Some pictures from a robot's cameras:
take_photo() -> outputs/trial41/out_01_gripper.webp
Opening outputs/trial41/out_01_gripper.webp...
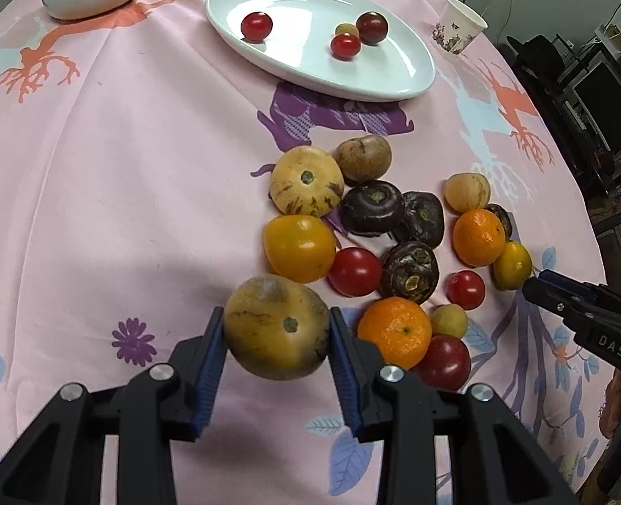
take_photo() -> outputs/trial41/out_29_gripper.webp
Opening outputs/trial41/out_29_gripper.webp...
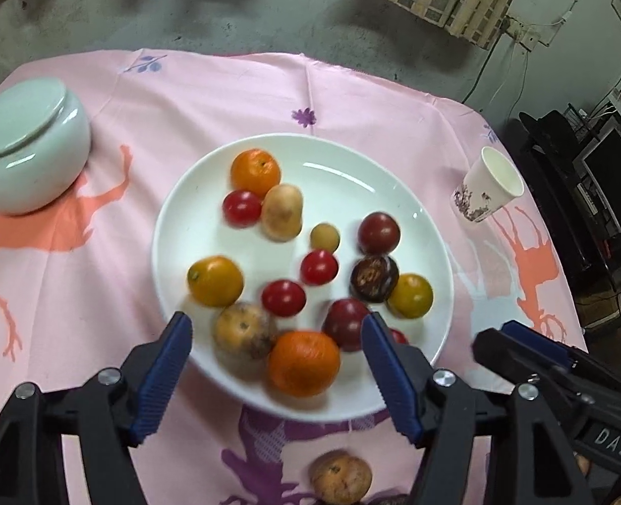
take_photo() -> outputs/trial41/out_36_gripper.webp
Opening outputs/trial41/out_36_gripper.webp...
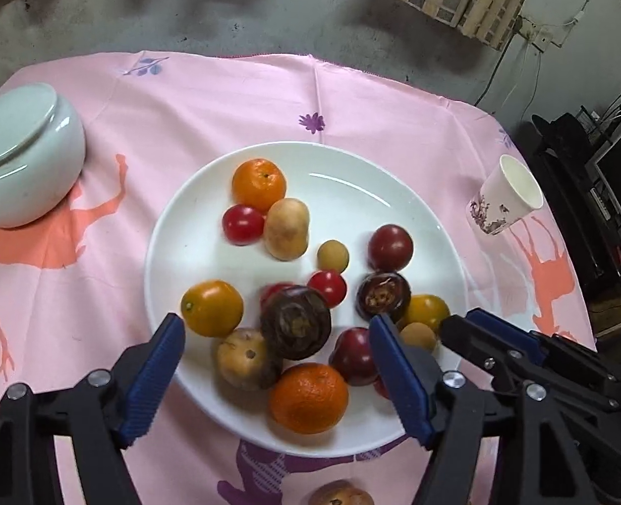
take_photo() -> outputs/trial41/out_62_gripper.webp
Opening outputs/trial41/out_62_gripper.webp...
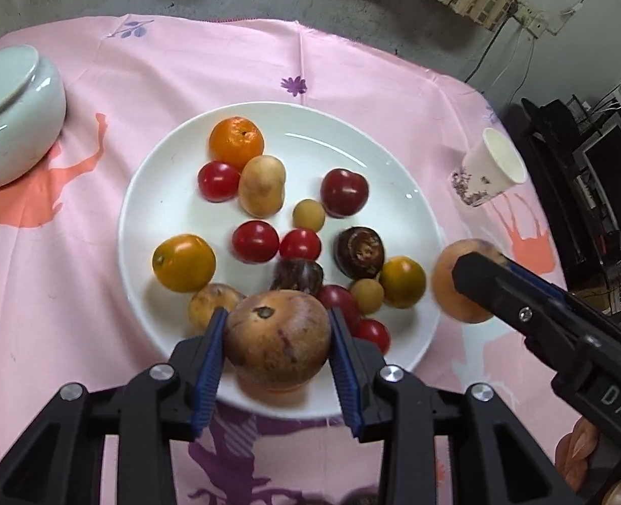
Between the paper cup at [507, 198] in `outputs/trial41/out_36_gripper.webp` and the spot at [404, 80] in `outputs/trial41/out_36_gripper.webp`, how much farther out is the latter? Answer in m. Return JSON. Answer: {"value_m": 0.608}
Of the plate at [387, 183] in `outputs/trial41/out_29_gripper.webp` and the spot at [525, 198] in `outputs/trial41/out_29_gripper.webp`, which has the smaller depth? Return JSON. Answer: {"value": "plate at [387, 183] in `outputs/trial41/out_29_gripper.webp`"}
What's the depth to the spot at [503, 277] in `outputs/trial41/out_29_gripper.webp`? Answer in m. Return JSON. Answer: {"value_m": 0.336}
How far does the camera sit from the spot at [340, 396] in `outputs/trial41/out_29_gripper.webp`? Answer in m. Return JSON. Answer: {"value_m": 0.207}
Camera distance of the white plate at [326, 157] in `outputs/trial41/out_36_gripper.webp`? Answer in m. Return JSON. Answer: {"value_m": 0.284}
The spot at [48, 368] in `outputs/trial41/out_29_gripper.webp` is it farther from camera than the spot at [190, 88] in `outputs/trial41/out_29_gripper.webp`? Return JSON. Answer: {"value": false}
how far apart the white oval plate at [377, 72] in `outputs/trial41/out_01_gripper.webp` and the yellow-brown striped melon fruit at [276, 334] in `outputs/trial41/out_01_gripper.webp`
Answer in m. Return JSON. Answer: {"value_m": 0.297}
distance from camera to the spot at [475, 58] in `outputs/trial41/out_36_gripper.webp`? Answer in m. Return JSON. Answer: {"value_m": 0.788}
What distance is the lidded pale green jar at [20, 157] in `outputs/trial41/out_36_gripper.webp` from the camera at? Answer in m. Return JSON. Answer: {"value_m": 0.146}
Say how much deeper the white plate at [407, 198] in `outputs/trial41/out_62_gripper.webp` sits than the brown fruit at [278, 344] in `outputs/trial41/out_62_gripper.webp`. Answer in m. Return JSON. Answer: {"value_m": 0.183}
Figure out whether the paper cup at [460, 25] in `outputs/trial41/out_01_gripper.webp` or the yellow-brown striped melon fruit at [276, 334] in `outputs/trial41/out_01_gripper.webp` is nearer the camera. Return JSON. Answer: {"value": "yellow-brown striped melon fruit"}
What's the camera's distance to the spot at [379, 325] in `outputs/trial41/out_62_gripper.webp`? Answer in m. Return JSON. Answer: {"value_m": 0.210}
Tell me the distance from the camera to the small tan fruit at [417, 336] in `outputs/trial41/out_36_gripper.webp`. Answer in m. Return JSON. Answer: {"value_m": 0.206}
